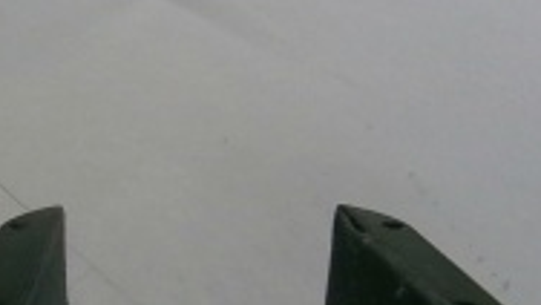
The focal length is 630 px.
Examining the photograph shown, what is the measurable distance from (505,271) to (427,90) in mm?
71

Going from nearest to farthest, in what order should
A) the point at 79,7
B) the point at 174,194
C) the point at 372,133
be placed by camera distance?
the point at 174,194, the point at 372,133, the point at 79,7

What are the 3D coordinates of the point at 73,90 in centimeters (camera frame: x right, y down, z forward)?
(-6.7, -2.1, 20.8)

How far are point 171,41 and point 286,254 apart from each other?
9.8 centimetres

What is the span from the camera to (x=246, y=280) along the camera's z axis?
0.544ft

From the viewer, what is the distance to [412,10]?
0.842 feet

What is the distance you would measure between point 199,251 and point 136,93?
6.7 centimetres

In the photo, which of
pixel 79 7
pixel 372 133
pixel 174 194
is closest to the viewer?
pixel 174 194

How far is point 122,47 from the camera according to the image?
0.226m

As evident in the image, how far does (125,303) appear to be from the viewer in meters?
0.156

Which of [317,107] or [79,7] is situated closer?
[317,107]

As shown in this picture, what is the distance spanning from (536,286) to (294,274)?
2.46 inches

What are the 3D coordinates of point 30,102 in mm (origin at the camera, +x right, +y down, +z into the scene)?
(-80, -18, 202)

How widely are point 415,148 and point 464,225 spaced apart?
0.030m

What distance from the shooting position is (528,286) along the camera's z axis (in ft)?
0.580

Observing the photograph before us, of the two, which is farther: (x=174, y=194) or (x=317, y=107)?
(x=317, y=107)

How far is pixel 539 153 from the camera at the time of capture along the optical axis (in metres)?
0.211

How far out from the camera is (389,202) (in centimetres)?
19.0

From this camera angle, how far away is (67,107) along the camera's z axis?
202 mm

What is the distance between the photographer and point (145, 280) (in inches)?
6.35

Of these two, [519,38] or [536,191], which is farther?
[519,38]

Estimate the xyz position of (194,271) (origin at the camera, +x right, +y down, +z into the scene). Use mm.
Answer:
(-20, 32, 165)

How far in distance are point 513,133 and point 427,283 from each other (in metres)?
0.147
